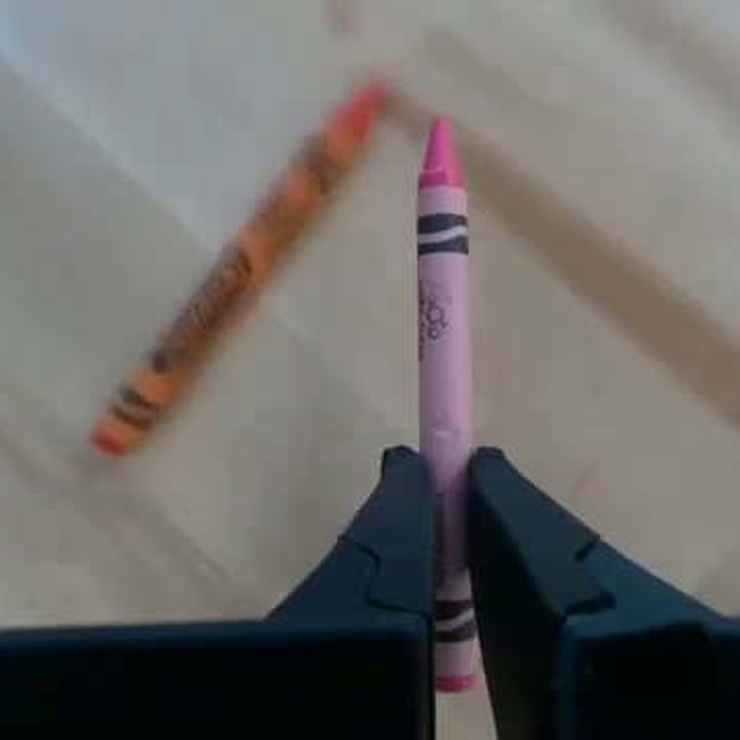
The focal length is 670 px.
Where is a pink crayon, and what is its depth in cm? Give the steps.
Pixel: (436, 309)
Edge pixels: (437, 120), (453, 691)
Apparent size = √((453 - 437)² + (691 - 120)²) = 571 px
Physical size ≈ 9.2 cm
Depth = focal length · physical size / apparent size = 670 · 9.2 / 571 = 10.8 cm
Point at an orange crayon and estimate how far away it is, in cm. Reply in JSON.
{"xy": [233, 268], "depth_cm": 13.2}
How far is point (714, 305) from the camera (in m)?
0.125
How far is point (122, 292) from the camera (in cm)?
13.6
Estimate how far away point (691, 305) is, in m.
0.125
